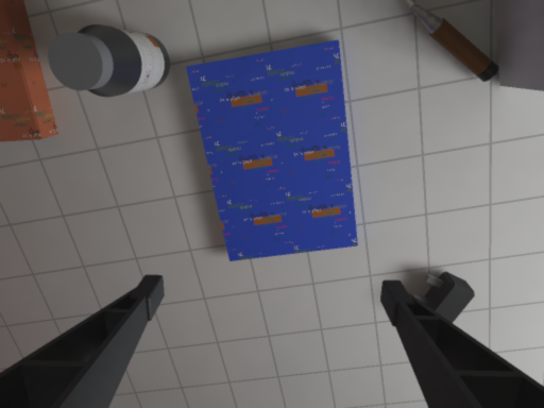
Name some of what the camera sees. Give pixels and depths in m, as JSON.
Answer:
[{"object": "bottle", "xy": [108, 61], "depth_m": 0.214}, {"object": "book", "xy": [277, 150], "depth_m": 0.312}, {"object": "marker", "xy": [456, 43], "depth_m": 0.275}, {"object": "charger", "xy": [447, 295], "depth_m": 0.337}]

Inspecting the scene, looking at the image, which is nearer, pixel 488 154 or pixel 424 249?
pixel 488 154

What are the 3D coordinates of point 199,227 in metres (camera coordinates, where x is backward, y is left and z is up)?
(-0.352, 0.067, -0.022)

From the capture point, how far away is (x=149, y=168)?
334mm

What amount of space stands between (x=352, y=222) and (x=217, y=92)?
156 millimetres

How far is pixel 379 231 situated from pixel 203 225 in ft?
0.527

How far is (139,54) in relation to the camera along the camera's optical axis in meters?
0.243

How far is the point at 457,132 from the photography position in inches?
12.23

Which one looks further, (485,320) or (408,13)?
(485,320)

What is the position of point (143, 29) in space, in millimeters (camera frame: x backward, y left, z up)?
(-295, 99, 135)

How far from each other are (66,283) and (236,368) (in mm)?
195

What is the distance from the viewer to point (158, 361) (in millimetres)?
410

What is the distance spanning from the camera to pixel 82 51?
205 mm

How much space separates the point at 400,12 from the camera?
28.2cm

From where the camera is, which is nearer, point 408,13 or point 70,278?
point 408,13

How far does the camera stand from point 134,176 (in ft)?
1.107

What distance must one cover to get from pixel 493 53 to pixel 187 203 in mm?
275

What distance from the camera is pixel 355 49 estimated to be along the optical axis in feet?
0.960
